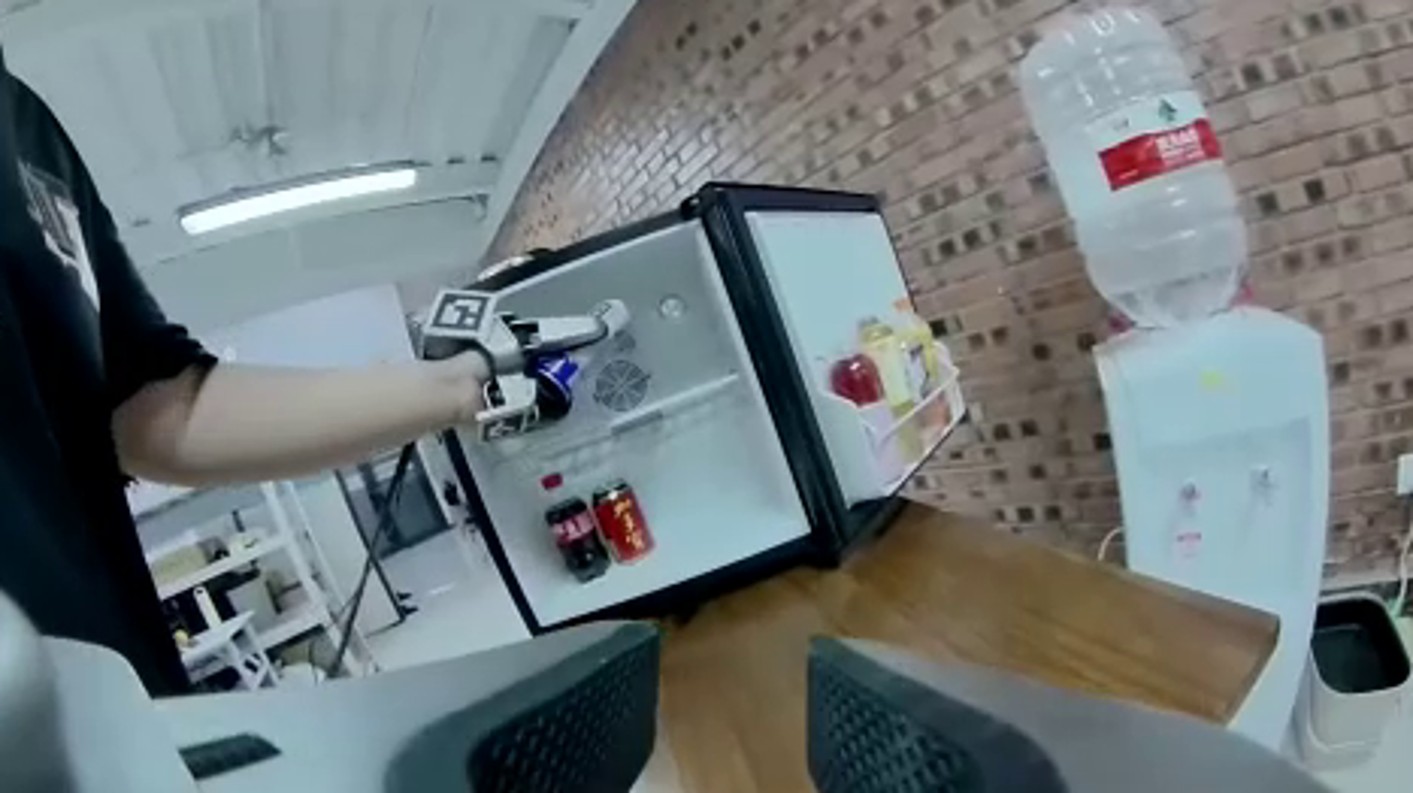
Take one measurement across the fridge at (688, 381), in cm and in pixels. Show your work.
Physical size ≈ 47.2 cm
Edge pixels: (626, 228), (766, 573)
Size in the image = sqrt((766 - 626)^2 + (573 - 228)^2) = 372 px
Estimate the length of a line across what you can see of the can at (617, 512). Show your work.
Physical size ≈ 11.6 cm
Edge pixels: (607, 484), (635, 558)
Size in the image = sqrt((635 - 607)^2 + (558 - 484)^2) = 79 px
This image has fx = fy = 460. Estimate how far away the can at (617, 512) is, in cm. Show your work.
Distance from the camera = focal length * physical size / size in the image = 460 * 11.6 / 79 = 67.5 cm
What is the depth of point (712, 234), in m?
0.53
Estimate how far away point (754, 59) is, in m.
1.20
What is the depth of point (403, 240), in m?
2.72
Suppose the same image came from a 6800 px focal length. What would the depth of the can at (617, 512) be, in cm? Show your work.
Distance from the camera = focal length * physical size / size in the image = 6800 * 11.6 / 79 = 998.5 cm
